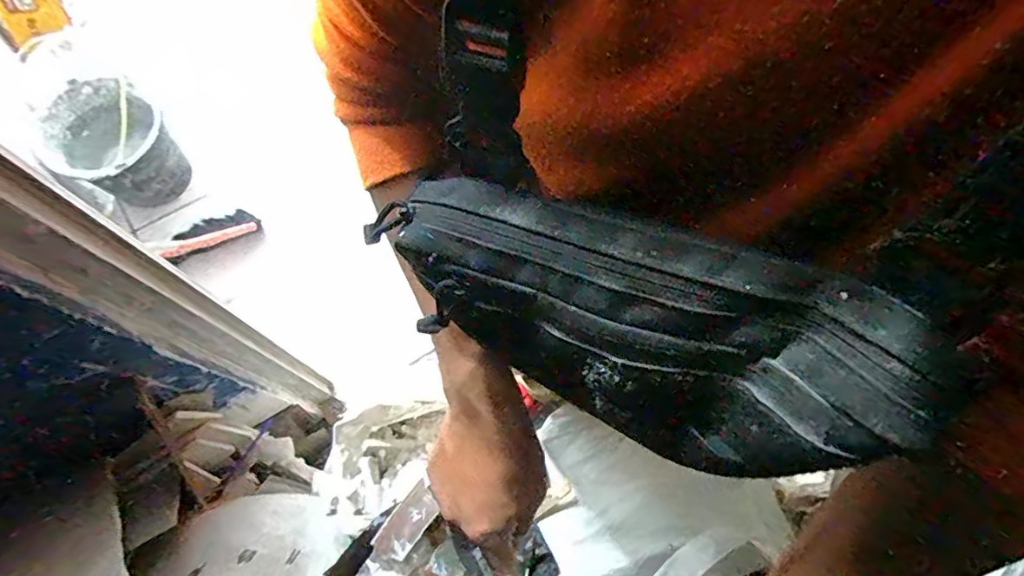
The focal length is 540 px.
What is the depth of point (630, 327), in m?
0.206
